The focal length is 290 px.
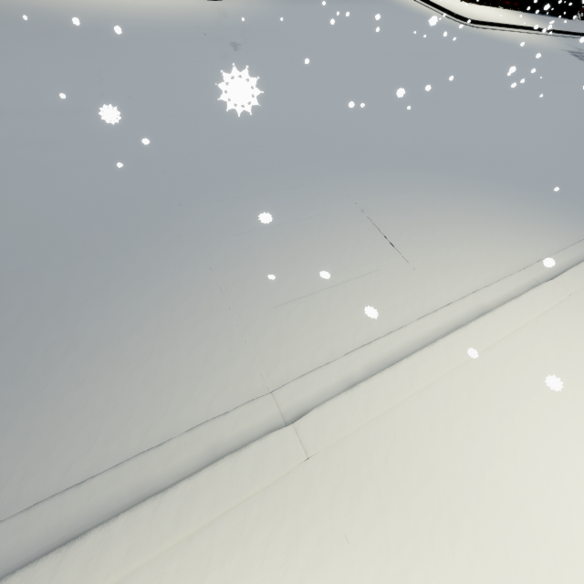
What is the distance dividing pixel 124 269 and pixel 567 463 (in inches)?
219

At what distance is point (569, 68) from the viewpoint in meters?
16.1

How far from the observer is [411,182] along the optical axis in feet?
20.7

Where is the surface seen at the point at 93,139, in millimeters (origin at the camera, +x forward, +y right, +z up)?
(5227, -3552, 2736)

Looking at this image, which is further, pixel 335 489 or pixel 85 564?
pixel 335 489

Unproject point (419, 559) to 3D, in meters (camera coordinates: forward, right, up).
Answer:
(2.42, 1.05, -2.22)

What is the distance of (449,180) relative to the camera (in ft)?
21.9

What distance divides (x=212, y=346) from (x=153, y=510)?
1566 millimetres

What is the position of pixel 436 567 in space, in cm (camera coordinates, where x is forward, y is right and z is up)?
(241, 119, -227)

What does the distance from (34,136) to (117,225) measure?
2.67m

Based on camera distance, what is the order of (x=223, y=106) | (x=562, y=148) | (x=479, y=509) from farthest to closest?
1. (x=562, y=148)
2. (x=223, y=106)
3. (x=479, y=509)

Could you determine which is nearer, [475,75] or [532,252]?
[532,252]

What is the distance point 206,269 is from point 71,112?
4608 mm

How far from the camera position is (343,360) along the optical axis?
3525 mm

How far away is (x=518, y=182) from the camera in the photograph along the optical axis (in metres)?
7.21

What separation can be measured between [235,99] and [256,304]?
3067 millimetres

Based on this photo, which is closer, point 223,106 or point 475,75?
point 223,106

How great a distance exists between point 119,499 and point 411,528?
2.50 meters

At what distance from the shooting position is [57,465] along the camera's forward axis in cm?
255

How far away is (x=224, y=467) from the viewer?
2508 mm

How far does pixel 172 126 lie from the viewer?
591cm

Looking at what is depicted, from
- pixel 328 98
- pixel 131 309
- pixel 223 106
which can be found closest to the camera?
pixel 131 309

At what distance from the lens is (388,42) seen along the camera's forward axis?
12555mm
